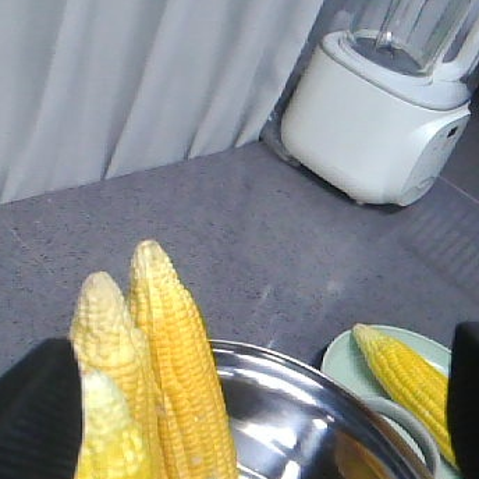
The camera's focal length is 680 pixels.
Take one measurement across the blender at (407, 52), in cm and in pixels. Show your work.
Physical size ≈ 21.3 cm
Edges: (336, 18), (473, 85)
Size in pixels = √((473 - 336)² + (85 - 18)²) = 153 px
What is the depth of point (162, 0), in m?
0.650
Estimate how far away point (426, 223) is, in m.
0.929
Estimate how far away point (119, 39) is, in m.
0.657
